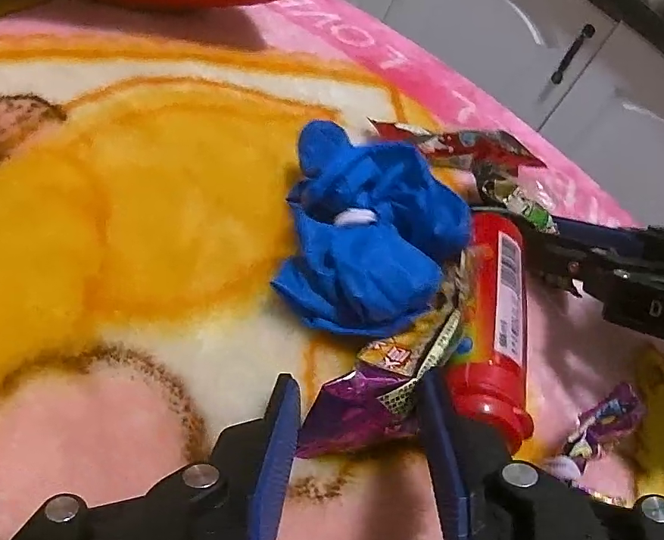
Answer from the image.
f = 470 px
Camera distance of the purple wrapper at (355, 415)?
0.114 meters

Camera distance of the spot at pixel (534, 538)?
0.059 meters

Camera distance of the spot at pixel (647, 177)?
0.652 meters

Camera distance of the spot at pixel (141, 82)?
0.191 meters

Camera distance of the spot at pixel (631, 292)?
0.140 meters

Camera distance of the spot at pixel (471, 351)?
0.128 meters

